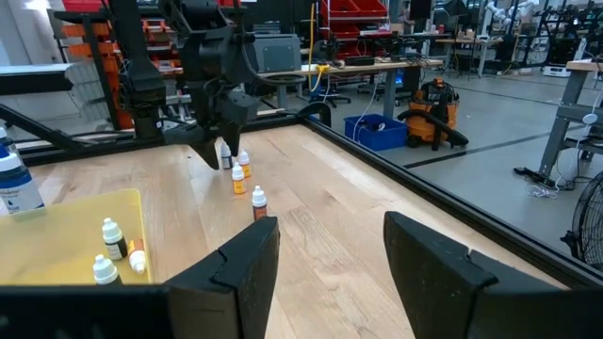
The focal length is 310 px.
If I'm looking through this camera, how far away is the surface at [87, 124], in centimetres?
Somewhere near 268.4 cm.
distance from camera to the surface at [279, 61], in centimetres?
About 226.0 cm from the camera.
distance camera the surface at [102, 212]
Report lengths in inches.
Around 13.2 in.
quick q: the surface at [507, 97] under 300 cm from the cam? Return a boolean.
false
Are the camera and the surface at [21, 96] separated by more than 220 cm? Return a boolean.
true
